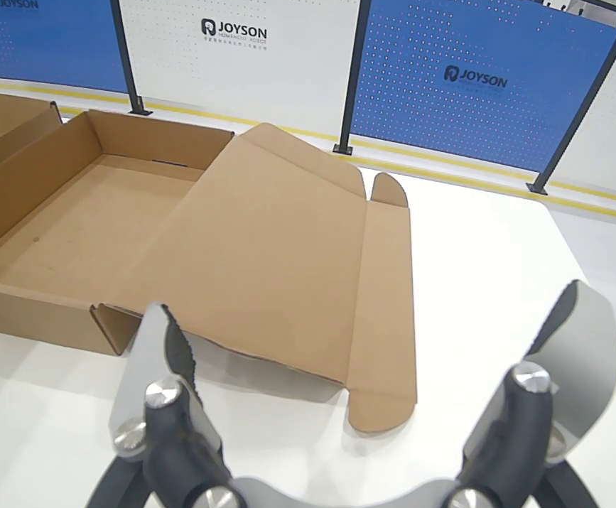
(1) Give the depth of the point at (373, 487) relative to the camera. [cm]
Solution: It's about 23.4 centimeters away.
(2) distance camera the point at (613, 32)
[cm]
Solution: The depth is 171.7 centimeters.
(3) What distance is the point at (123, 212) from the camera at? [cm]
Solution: The camera is 45.2 centimeters from the point at (123, 212).
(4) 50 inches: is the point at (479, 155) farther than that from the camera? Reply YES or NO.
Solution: YES.
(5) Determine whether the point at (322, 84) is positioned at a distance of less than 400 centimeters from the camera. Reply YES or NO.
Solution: YES.
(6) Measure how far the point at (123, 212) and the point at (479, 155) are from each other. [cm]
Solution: approx 248.1 centimeters
